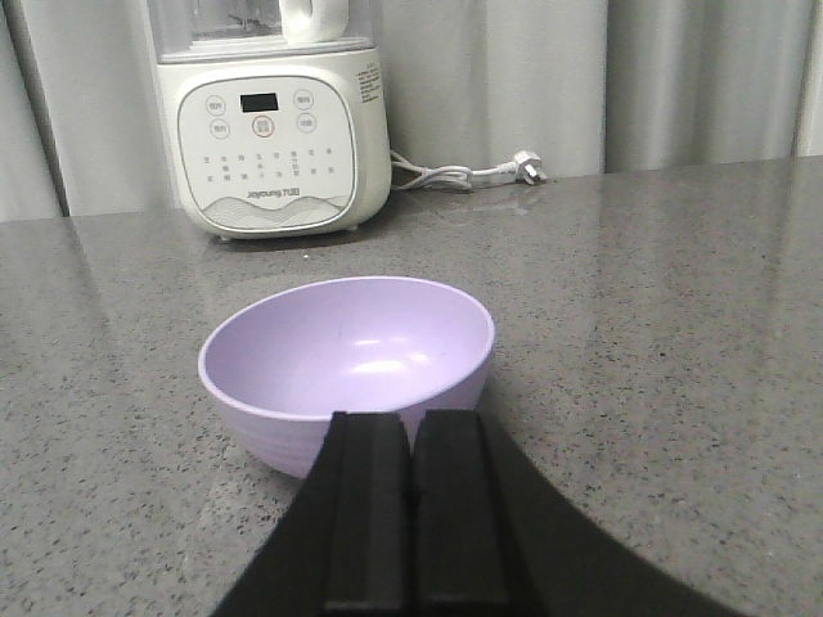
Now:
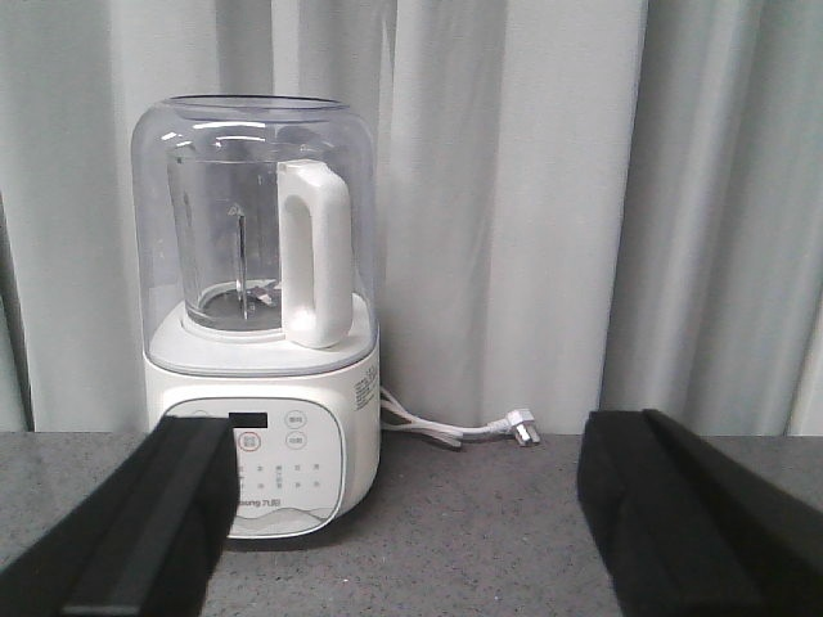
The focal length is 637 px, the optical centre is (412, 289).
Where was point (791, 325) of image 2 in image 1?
[789, 39]
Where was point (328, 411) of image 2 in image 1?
[334, 91]
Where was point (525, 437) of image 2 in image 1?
[533, 174]
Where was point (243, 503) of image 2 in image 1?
[265, 193]
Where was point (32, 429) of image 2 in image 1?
[67, 215]
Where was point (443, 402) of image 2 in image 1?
[451, 155]
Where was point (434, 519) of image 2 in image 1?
[447, 224]
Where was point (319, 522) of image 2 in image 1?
[338, 211]
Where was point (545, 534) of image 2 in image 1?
[554, 221]
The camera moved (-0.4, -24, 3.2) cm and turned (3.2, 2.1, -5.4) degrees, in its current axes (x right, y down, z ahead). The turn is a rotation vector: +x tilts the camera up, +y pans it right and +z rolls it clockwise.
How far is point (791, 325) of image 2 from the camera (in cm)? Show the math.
Match in image 1: (789, 39)
Lens distortion: small
Corrected for the turn = (789, 39) rotated by (-3.2, -2.1, 5.4) degrees = (771, 118)
Parallax in y = 118 - 325 = -207 px
Pixels from centre = 118 - 289 = -171 px
Depth = (focal length × move down - pixels from centre × move ahead) / parallax = (637 × (-24) - (-171) × 3.2) / (-207) = (-15288 - (-547.2)) / (-207) = -14740.8 / (-207) = 71.2 cm
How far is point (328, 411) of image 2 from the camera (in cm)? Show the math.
Match in image 1: (334, 91)
Lens distortion: small
Corrected for the turn = (334, 91) rotated by (-3.2, -2.1, 5.4) degrees = (329, 121)
Parallax in y = 121 - 411 = -290 px
Pixels from centre = 121 - 289 = -168 px
Depth = (focal length × move down - pixels from centre × move ahead) / parallax = (637 × (-24) - (-168) × 3.2) / (-290) = (-15288 - (-537.6)) / (-290) = -14750.4 / (-290) = 50.9 cm
